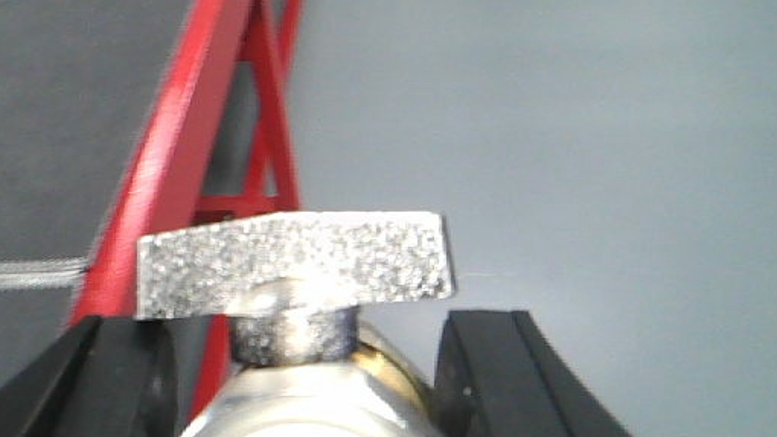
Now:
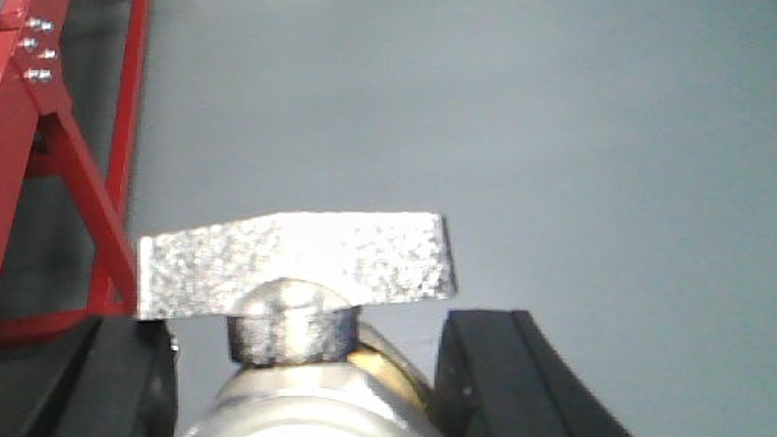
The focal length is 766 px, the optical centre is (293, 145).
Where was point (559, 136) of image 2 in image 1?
[692, 108]
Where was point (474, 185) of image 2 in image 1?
[598, 140]
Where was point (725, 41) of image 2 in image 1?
out of view
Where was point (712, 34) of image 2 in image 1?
out of view
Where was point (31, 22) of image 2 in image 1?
out of view
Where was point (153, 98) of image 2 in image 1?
[304, 31]
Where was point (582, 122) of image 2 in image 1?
[718, 98]
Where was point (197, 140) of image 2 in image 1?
[340, 71]
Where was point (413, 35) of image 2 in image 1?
[560, 1]
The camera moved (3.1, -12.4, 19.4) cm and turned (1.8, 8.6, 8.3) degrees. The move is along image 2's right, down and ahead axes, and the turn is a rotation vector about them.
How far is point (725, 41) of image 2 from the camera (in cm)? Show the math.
Same point in image 1: out of view, so can't triangulate
Estimated depth ≈ 198.6 cm
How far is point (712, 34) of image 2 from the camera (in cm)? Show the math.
Same point in image 1: out of view, so can't triangulate
Estimated depth ≈ 201.9 cm
